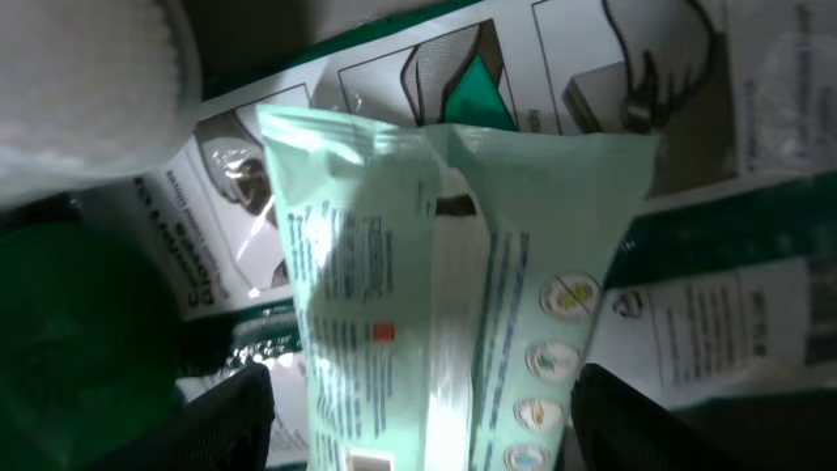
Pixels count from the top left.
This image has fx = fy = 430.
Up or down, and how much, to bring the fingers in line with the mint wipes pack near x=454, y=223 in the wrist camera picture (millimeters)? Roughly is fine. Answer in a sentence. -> Move 35 mm up.
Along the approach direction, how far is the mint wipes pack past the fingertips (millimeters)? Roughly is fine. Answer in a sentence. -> That'd be 11 mm.
